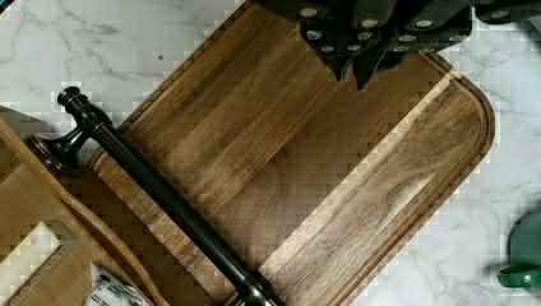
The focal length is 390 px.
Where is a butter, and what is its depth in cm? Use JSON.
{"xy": [26, 254], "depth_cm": 38.5}
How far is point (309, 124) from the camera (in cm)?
43.3
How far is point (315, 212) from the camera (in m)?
0.42
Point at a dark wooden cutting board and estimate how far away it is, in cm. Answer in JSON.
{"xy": [306, 166], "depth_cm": 42.6}
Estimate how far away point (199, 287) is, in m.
0.41
